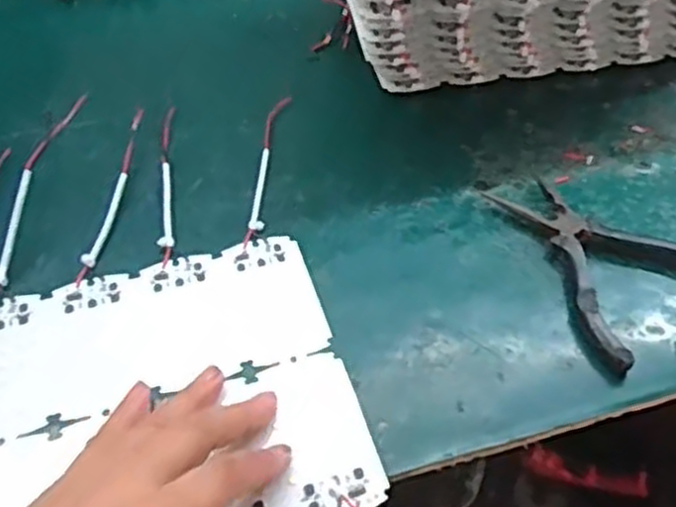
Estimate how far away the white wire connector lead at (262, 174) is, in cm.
52.9
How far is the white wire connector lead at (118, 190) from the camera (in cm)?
50.2
